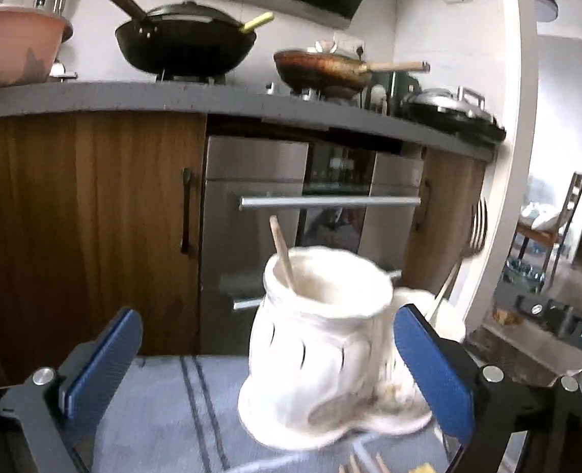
the cloth stand wooden cabinets at pixel column 76, row 236 depth from viewpoint: 16.9 inches.
real distance the oven at pixel column 320, row 205 to the spot at pixel column 409, row 353: 20.4 inches.
sensor-to-white ceramic double holder at pixel column 315, row 348 distance: 6.9 inches.
the striped blue-grey cloth at pixel column 177, row 424 camera distance: 8.8 inches.
estimated depth of the grey counter at pixel column 116, row 104: 14.6 inches.
